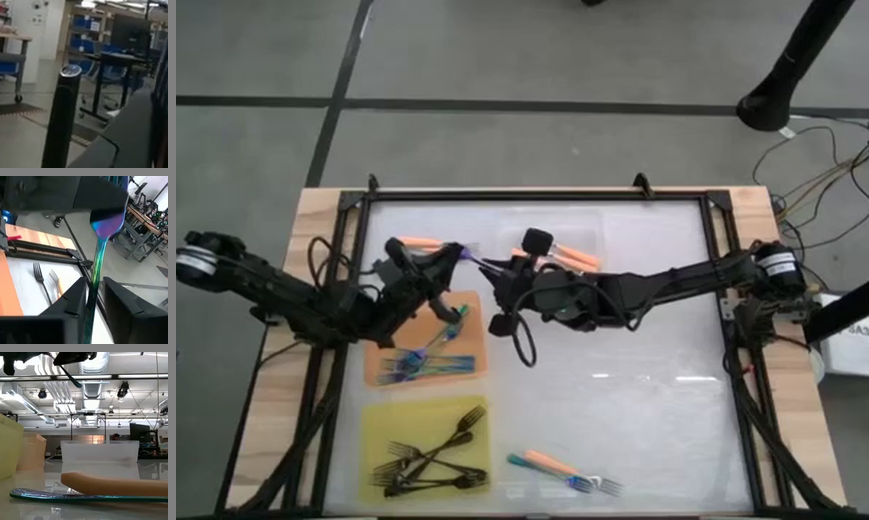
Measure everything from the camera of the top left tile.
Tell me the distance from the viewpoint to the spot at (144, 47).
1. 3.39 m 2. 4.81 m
2
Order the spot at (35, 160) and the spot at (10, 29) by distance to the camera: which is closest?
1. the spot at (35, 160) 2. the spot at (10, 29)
1
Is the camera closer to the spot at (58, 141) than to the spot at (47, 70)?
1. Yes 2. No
1
